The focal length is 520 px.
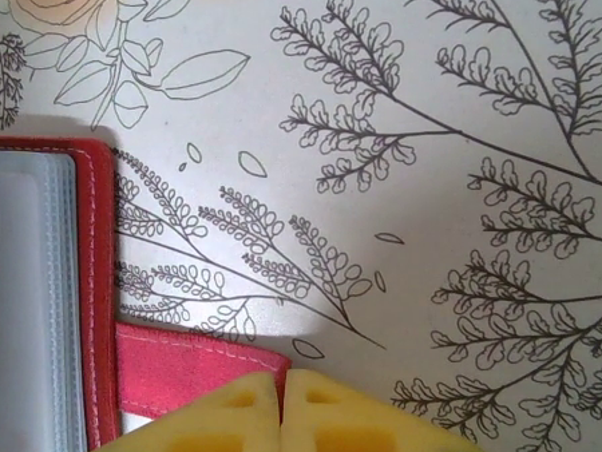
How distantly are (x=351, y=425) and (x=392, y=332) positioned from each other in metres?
0.03

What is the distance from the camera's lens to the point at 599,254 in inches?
3.20

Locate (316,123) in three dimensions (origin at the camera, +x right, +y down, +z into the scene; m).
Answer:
(0.003, -0.019, 0.094)

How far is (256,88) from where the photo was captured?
0.319 feet

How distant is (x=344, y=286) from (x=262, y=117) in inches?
1.38

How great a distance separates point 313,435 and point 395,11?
0.219 feet

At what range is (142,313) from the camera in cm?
11.5

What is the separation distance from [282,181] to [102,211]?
4.1 cm

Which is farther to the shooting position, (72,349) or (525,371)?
(72,349)

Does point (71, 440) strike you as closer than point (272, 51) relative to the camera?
No

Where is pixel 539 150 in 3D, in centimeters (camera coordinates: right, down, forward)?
(3.7, -1.2, 8.2)

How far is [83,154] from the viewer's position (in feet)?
0.35

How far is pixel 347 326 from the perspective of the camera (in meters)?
0.10

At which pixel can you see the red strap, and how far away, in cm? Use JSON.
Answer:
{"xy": [191, 367], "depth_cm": 11.0}

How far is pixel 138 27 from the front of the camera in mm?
105

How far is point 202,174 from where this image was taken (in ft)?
0.34

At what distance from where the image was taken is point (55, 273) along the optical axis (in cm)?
10.8
